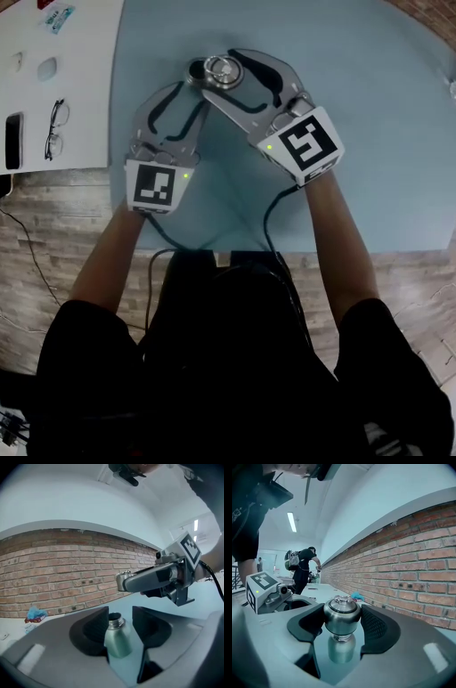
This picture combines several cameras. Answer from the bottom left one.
distance camera to the spot at (144, 563) - 88.6 cm
the spot at (85, 573) depth estimate - 51.2 cm
the spot at (88, 601) vs the spot at (124, 593) closest - The spot at (88, 601)
